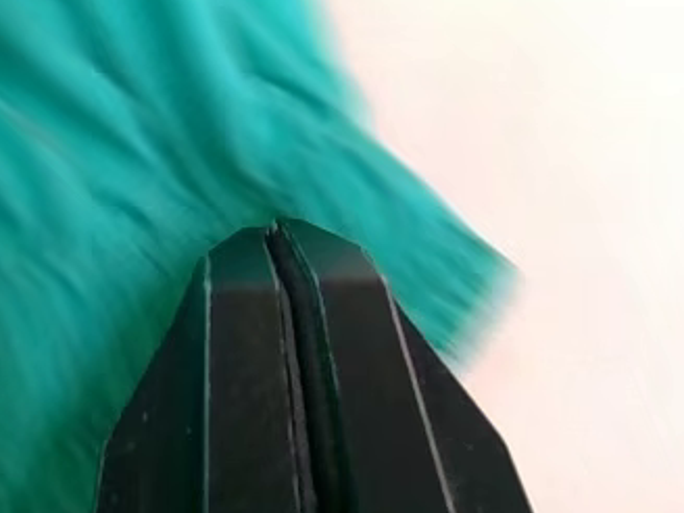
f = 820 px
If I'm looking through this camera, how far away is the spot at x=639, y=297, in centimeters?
12.1 cm
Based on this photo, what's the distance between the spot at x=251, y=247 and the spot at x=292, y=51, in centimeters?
3.1 cm
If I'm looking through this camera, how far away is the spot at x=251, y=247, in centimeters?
8.6 cm
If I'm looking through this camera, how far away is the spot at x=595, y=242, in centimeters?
12.0 cm
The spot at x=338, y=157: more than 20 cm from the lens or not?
no
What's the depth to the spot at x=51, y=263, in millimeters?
85 mm
